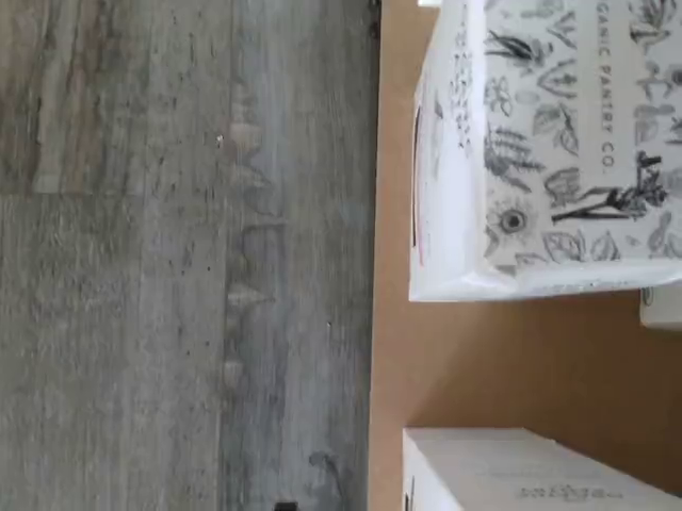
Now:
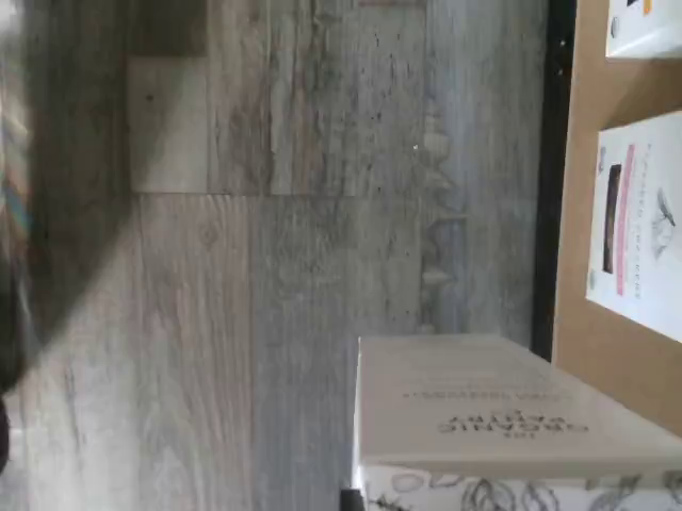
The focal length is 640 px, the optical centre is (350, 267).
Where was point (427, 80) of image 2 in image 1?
[234, 62]
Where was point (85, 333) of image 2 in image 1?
out of view
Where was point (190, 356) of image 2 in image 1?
out of view
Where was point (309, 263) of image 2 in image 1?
[78, 279]
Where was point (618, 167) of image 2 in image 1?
[417, 104]
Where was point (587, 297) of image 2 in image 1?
[410, 297]
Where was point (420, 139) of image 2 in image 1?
[226, 130]
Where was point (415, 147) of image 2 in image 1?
[219, 138]
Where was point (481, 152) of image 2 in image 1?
[300, 145]
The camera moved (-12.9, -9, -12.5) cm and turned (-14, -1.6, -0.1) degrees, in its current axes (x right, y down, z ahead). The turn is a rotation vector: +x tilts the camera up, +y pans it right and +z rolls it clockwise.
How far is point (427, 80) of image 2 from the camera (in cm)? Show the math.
In image 1: (234, 62)
Lens distortion: small
With the camera's turn undone = (234, 62) rotated by (14, 1.6, 0.1) degrees = (240, -128)
Shift in y = -128 - 80 = -208 px
Pixels from centre = -128 - 267 = -395 px
Depth = (focal length * move down - pixels from centre * move ahead) / shift = (640 * (-9) - (-395) * (-12.5)) / (-208) = (-5760 - 4937.5) / (-208) = -10697.5 / (-208) = 51.4 cm
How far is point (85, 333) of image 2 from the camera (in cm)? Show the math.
In image 1: out of view, so can't triangulate
Estimated depth ≈ 54.1 cm
